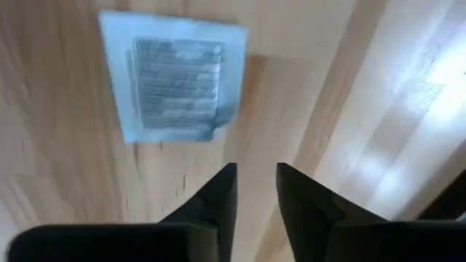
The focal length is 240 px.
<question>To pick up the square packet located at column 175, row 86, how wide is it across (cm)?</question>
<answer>Probably around 5.7 centimeters.</answer>
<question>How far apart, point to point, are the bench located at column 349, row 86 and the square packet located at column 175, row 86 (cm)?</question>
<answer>Roughly 8.7 centimeters.</answer>
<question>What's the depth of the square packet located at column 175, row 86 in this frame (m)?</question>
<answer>Estimated at 0.106 meters.</answer>
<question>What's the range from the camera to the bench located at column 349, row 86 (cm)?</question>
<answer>Approximately 12.1 centimeters.</answer>
